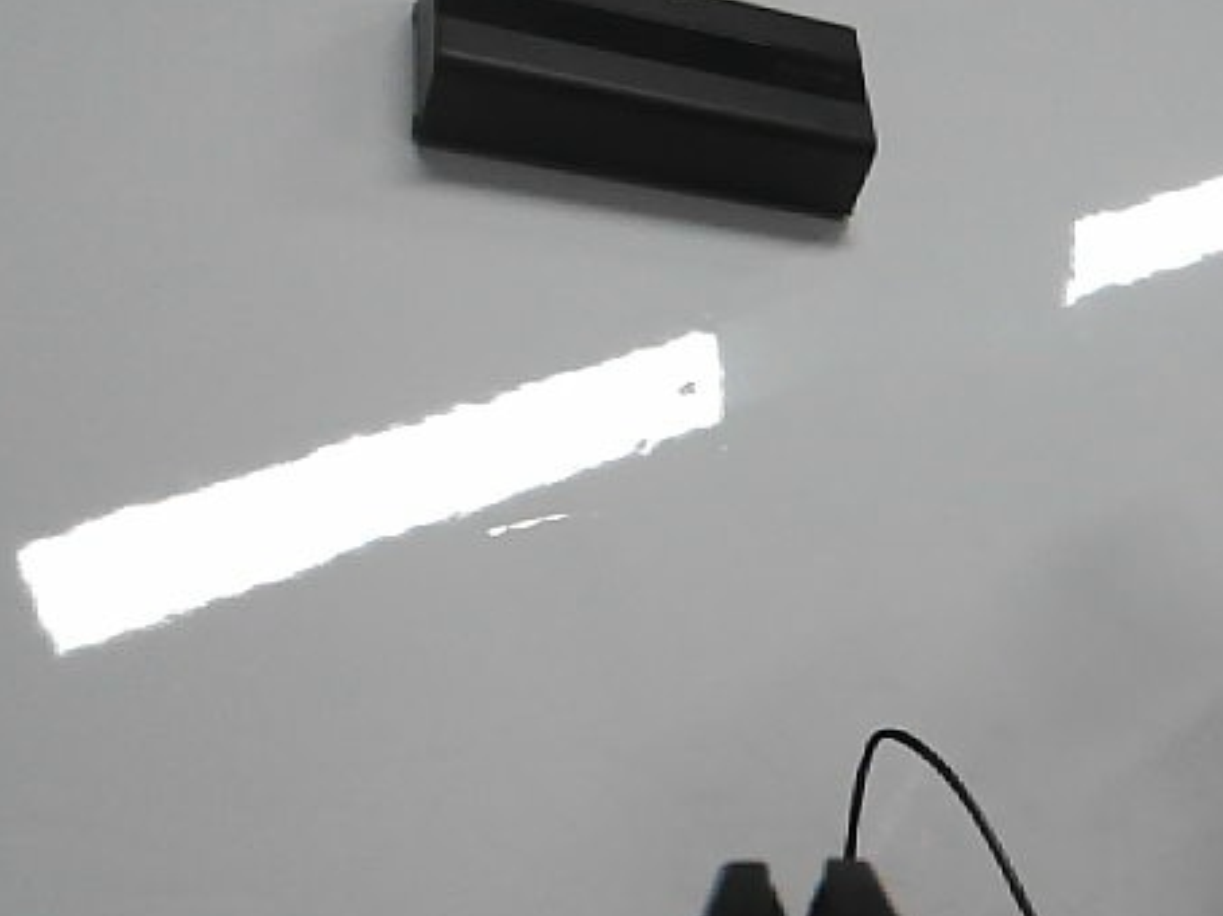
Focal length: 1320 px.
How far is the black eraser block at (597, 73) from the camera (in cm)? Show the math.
Real size ≈ 12.2 cm
Edges: (415, 42), (871, 122)
Size in pixels = sqrt((871 - 415)^2 + (122 - 42)^2) = 463 px
Distance = focal length * real size / size in pixels = 1320 * 12.2 / 463 = 34.8 cm
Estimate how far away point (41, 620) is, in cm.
26.5
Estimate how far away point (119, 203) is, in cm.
31.2
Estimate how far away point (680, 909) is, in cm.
28.1
